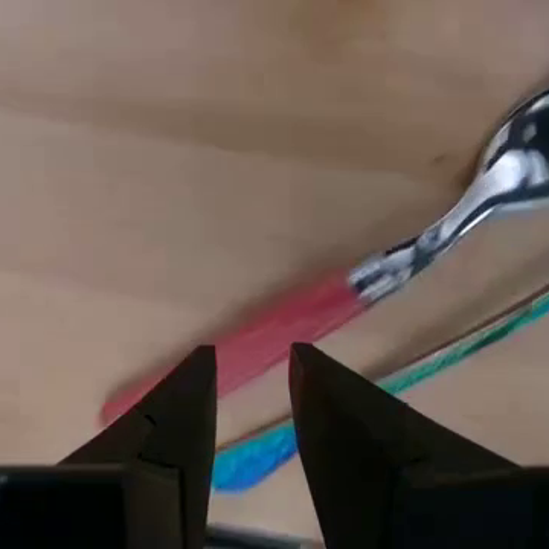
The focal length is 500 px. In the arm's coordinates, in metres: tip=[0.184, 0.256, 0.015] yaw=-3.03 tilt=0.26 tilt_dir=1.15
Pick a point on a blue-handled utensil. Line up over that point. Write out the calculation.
Blue-handled utensil: at (491, 330)
Going straight down, the gripper lands at: (264, 293)
Gap right in the picture ≈ 0.059 m
Gap up in the picture ≈ -0.006 m
Picture right, in the arm's axes = (cos(yaw), sin(yaw)) = (cos(-3.03), sin(-3.03)) = (-0.994, -0.111)
Picture up, in the arm's axes = (-sin(yaw), cos(yaw)) = (0.111, -0.994)
Move = gap right * picture right + gap up * picture up = 0.059 * (-0.994, -0.111) + (-0.006) * (0.111, -0.994) = (-0.059, -0.001) m
Goal = tip + move = (0.184, 0.256) + (-0.059, -0.001) = (0.125, 0.255) m
Length of the move = sqrt((-0.059)^2 + (-0.001)^2) = 0.059 m
Lined up before moving (within 0.02 m)? 0.059 >= 0.02, so no
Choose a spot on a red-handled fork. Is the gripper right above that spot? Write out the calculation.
Red-handled fork: at (368, 282)
Going straight down, the gripper lands at: (264, 293)
Gap right in the picture ≈ 0.026 m
Gap up in the picture ≈ 0.006 m
Picture right, in the arm's axes = (cos(yaw), sin(yaw)) = (cos(-3.03), sin(-3.03)) = (-0.994, -0.111)
Picture up, in the arm's axes = (-sin(yaw), cos(yaw)) = (0.111, -0.994)
Move = gap right * picture right + gap up * picture up = 0.026 * (-0.994, -0.111) + 0.006 * (0.111, -0.994) = (-0.025, -0.009) m
Goal = tip + move = (0.184, 0.256) + (-0.025, -0.009) = (0.159, 0.247) m
Length of the move = sqrt((-0.025)^2 + (-0.009)^2) = 0.027 m
Lined up (within 0.02 m)? 0.027 >= 0.02, so no
